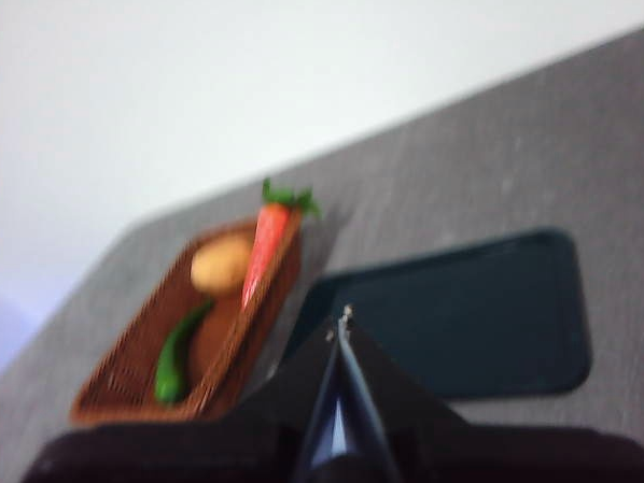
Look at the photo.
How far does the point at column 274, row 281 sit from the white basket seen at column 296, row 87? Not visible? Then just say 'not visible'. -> not visible
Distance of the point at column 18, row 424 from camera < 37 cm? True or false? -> false
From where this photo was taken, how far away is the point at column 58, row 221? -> 111.0 cm
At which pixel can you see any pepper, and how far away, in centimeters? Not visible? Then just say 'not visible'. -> column 178, row 356, 52.9 cm
